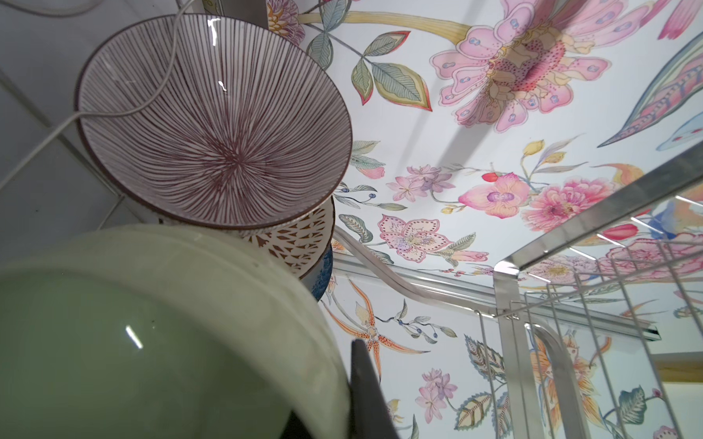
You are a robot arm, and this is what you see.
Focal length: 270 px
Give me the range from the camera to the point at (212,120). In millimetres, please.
141
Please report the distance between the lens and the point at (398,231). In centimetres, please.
53.8
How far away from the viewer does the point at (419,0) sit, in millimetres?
218
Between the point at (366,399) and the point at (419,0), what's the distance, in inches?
10.6
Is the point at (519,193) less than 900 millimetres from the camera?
yep
